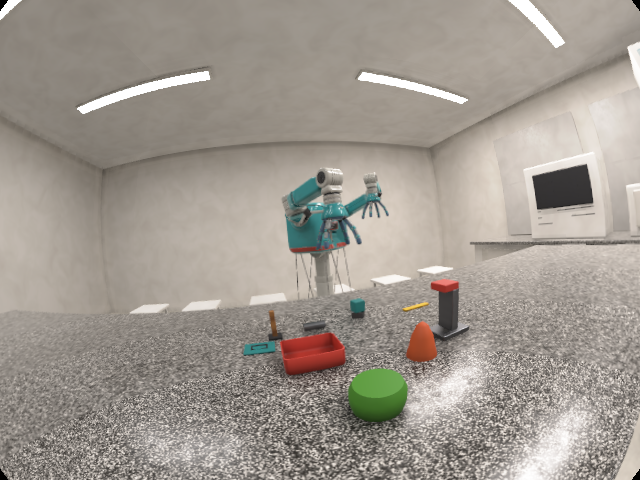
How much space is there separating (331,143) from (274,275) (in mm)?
2993

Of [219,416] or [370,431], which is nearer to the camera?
[370,431]

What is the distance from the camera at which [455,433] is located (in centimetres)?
21.7

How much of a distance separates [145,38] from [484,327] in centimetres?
307.8

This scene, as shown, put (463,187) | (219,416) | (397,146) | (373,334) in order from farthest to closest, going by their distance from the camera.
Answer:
(397,146) → (463,187) → (373,334) → (219,416)

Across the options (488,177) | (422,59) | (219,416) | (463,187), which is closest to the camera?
(219,416)

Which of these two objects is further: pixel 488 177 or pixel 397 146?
pixel 397 146

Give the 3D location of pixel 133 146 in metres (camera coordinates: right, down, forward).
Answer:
(-3.454, -1.732, 3.197)

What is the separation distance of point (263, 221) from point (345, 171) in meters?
2.000

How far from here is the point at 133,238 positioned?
3.805 metres

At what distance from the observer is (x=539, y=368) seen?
269mm

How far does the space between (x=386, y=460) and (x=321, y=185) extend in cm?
71.0

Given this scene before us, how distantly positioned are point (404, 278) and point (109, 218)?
5.606 metres

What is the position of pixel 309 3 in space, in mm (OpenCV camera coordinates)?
(-91, -2060, 1330)

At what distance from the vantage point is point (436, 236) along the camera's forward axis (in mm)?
5401

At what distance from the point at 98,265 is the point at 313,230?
5052 mm

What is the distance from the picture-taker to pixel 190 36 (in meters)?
1.424

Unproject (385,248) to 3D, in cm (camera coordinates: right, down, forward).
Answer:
(143.2, 18.6, 505.0)

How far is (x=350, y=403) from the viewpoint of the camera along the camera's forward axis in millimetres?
318

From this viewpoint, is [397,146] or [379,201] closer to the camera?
[379,201]

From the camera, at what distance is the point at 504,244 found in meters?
2.299

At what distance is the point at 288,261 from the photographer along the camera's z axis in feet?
14.963

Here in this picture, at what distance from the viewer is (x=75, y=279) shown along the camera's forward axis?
102.19 inches
